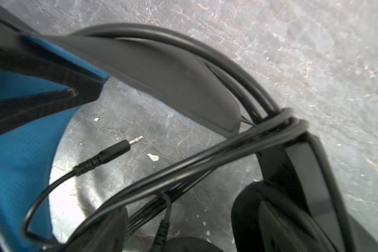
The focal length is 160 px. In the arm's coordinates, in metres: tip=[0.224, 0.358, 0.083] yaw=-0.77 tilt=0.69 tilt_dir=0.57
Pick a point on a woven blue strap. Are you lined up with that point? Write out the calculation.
Woven blue strap: pixel (14, 173)
Going straight down, the gripper lands at: (178, 185)
Offset right in the picture: about -0.097 m
Offset up in the picture: about 0.020 m
Picture right, in the arm's axes = (cos(yaw), sin(yaw)) = (cos(-0.77), sin(-0.77)) = (0.718, -0.696)
Picture up, in the arm's axes = (-sin(yaw), cos(yaw)) = (0.696, 0.718)
Move = offset right * picture right + offset up * picture up = -0.097 * (0.718, -0.696) + 0.020 * (0.696, 0.718) = (-0.056, 0.082) m
Target = tip + move = (0.224, 0.358) + (-0.056, 0.082) = (0.168, 0.440) m
Distance to move = sqrt((-0.056)^2 + 0.082^2) = 0.099 m
Lined up (within 0.02 m)? 0.099 >= 0.02, so no
